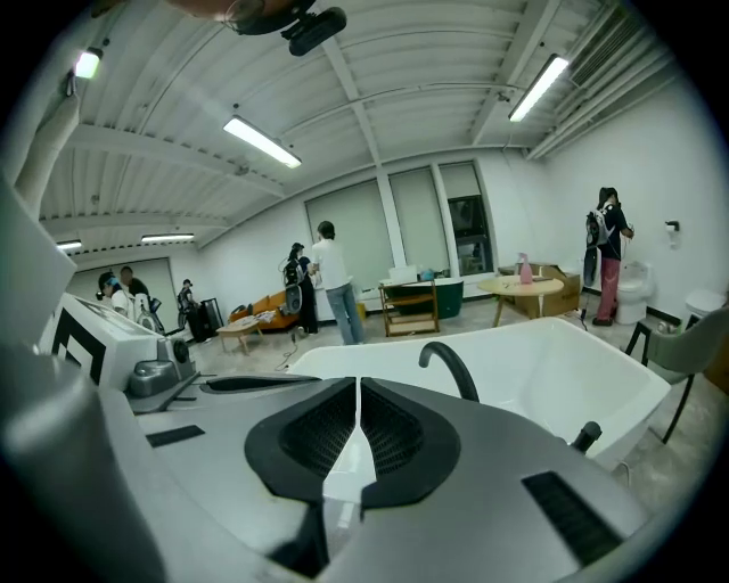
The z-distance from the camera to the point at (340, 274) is 1.83 metres.
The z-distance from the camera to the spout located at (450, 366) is 0.23 metres.
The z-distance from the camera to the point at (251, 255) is 3.55 metres.
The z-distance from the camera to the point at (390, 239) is 2.93 metres.
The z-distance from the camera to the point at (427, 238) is 2.90 metres.
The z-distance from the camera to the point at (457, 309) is 2.31 metres.
